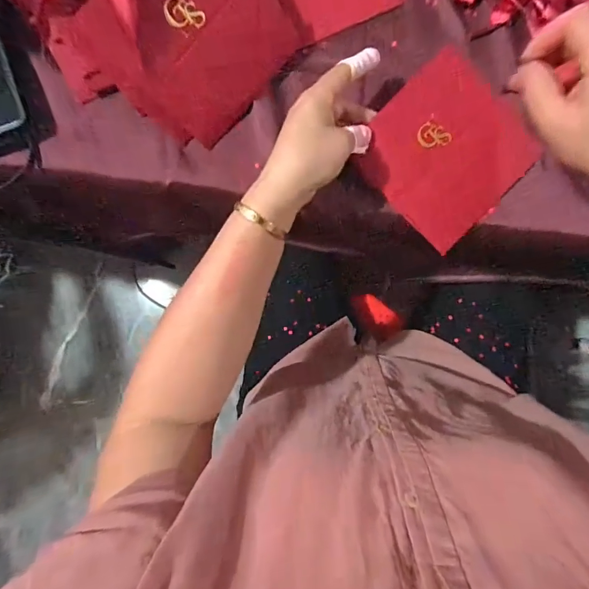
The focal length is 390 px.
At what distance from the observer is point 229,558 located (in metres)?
0.22

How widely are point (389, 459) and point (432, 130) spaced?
0.29 meters

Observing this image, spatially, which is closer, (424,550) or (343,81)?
(424,550)

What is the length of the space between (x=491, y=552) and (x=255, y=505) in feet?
0.44

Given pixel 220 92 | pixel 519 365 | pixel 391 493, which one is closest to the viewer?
pixel 391 493

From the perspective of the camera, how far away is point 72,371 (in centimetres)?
130.8

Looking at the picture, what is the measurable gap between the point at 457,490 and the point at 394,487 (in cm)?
3.9

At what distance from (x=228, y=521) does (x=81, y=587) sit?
0.08m

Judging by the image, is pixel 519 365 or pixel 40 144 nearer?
pixel 40 144

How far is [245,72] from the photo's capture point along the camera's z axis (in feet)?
1.23

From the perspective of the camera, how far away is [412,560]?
19.9 cm

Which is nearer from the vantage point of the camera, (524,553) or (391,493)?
(524,553)

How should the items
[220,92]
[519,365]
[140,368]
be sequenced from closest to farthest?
[140,368] < [220,92] < [519,365]

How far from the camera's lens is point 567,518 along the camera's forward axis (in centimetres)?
21.6

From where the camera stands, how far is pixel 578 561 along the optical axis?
0.20m

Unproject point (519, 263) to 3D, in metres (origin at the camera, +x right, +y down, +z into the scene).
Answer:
(0.293, -0.040, 0.495)

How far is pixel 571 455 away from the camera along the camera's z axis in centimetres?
29.7

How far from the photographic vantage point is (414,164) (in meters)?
0.37

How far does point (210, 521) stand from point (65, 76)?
42.2 centimetres

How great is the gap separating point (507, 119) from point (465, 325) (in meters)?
0.29

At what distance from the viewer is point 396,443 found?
10.98 inches

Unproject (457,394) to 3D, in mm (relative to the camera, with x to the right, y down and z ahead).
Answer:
(184, 112, 432)

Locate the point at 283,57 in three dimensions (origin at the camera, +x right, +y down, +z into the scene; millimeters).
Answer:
(-10, -233, 383)
